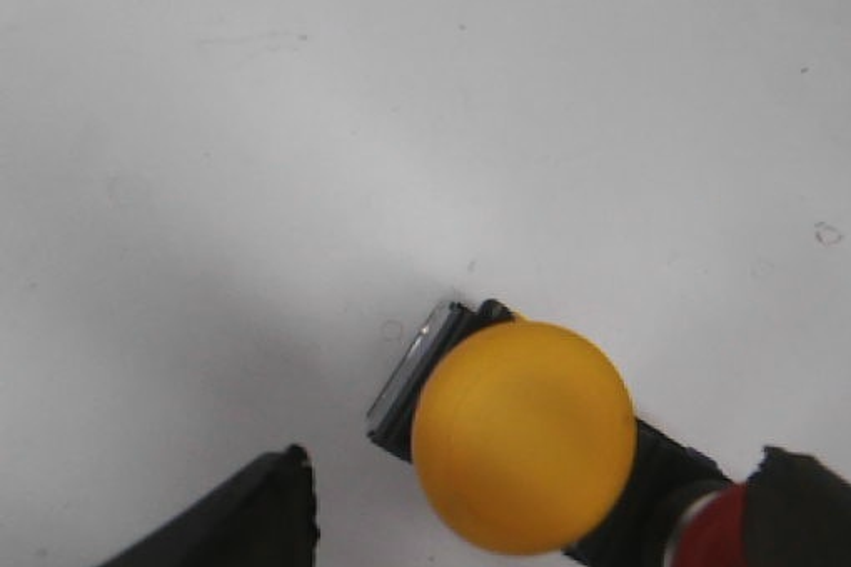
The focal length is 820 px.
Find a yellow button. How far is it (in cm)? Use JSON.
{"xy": [524, 429], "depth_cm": 13.5}
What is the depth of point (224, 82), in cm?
19.4
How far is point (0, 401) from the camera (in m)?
0.181
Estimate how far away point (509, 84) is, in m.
0.213
